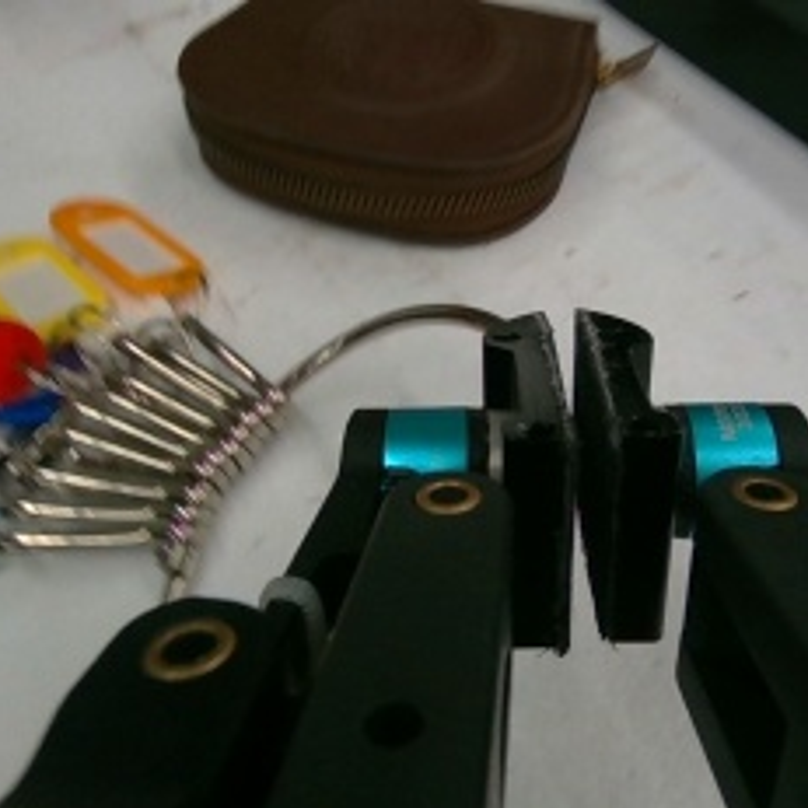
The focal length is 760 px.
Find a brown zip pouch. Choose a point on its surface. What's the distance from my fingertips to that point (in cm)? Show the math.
Where the fingertips would meet: pixel (559, 463), depth ≈ 11.2 cm
Brown zip pouch: pixel (383, 113), depth ≈ 18.7 cm
Forward = object depth - fingertip depth = 18.7 - 11.2 = 7.5 cm
Right of the fingertips ≈ -3.8 cm
Down from the fingertips ≈ -8.2 cm
Straight-line distance = √(forward² + right² + down²) = √(7.5² + (-3.8)² + (-8.2)²) = 11.7 cm
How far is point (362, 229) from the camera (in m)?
0.200
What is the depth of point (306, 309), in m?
0.186
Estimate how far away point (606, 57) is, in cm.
25.1
